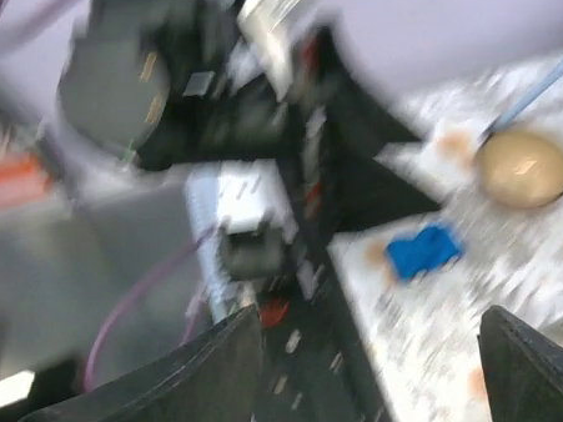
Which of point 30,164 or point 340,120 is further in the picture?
point 30,164

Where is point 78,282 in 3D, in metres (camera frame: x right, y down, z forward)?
(-0.272, 0.099, 0.782)

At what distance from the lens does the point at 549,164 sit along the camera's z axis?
68.0 cm

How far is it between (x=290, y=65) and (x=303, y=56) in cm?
2.5

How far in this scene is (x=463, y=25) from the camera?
838 millimetres

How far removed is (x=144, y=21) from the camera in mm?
305

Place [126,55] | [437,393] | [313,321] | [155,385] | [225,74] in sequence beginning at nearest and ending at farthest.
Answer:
[155,385]
[126,55]
[225,74]
[437,393]
[313,321]

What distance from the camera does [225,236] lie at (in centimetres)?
60.0

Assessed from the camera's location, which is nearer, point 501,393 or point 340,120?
point 501,393

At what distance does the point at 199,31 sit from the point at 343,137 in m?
0.114

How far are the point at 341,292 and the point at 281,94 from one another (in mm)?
411

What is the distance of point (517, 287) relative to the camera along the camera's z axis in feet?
2.116

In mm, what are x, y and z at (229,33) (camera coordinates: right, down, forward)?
(-31, -111, 356)

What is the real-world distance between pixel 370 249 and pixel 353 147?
0.426 metres

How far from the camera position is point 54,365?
706mm

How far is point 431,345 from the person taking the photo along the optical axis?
0.627 m

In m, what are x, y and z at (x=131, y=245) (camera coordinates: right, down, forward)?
(-0.205, 0.050, 0.800)

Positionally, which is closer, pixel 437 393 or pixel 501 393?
pixel 501 393

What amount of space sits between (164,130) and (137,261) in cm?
51.3

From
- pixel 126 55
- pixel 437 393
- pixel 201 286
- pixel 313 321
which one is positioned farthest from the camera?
pixel 201 286

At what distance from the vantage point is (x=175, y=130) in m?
0.316

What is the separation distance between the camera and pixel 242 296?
0.716m

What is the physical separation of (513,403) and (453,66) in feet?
2.902
